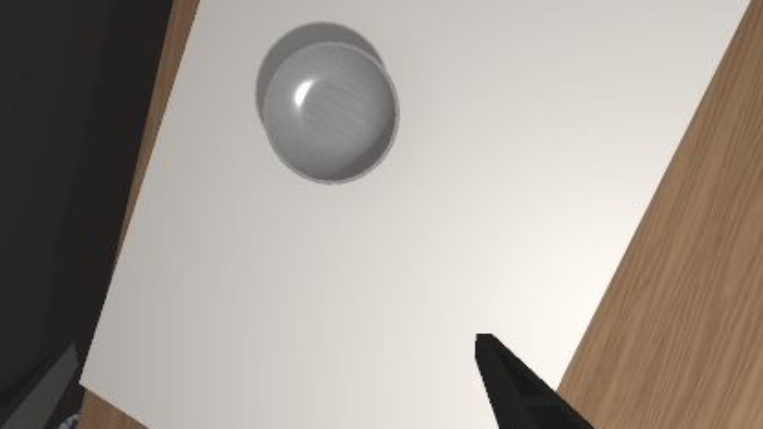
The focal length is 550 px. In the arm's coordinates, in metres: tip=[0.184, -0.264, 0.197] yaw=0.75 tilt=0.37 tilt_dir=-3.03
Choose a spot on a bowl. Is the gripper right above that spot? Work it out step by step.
Bowl: pixel (331, 112)
Going straight down, the gripper lands at: (420, 190)
Error right in the image: about -0.069 m
Error up in the image: about 0.060 m
Image right, in the arm's axes = (cos(yaw), sin(yaw)) = (cos(0.75), sin(0.75)) = (0.732, 0.682)
Image up, in the arm's axes = (-sin(yaw), cos(yaw)) = (-0.682, 0.732)
Move = error right * image right + error up * image up = -0.069 * (0.732, 0.682) + 0.060 * (-0.682, 0.732) = (-0.091, -0.003) m
Target = tip + move = (0.184, -0.264) + (-0.091, -0.003) = (0.093, -0.267) m
Distance to move = sqrt((-0.091)^2 + (-0.003)^2) = 0.091 m
Lined up (within 0.02 m)? 0.091 >= 0.02, so no
